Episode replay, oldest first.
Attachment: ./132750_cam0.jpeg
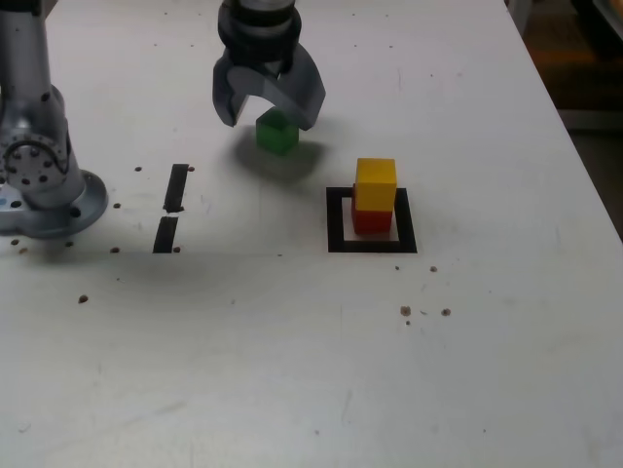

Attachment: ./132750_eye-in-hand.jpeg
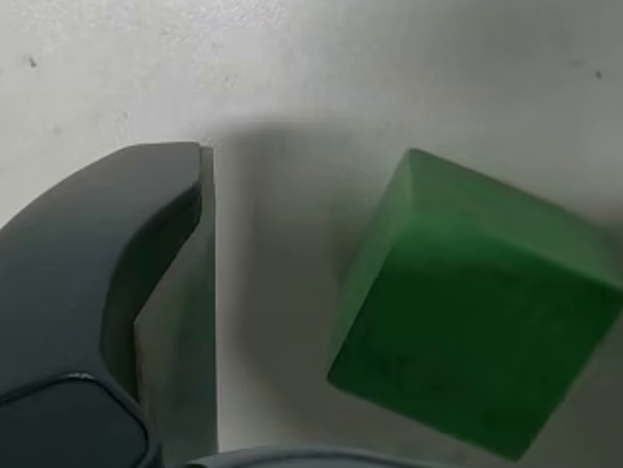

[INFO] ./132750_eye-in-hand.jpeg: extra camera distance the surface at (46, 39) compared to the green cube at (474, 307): 3.6 cm.
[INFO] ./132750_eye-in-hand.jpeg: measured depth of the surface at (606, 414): 18.1 cm.
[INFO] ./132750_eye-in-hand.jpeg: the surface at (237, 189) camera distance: 17.3 cm.
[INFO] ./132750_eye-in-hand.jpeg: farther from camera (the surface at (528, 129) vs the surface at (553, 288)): The surface at (528, 129).
